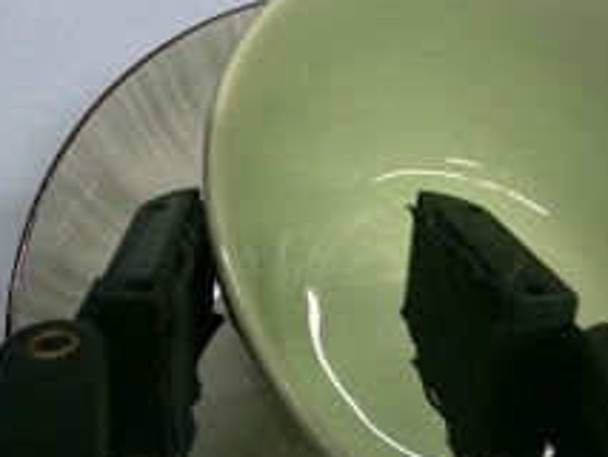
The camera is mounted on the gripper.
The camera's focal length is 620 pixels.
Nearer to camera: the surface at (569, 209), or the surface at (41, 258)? the surface at (41, 258)
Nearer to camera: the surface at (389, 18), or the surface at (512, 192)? the surface at (389, 18)
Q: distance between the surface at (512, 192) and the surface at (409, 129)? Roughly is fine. 4cm
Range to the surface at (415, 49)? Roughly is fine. 14cm
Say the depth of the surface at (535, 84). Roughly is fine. 15cm
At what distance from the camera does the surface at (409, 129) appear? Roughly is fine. 15cm
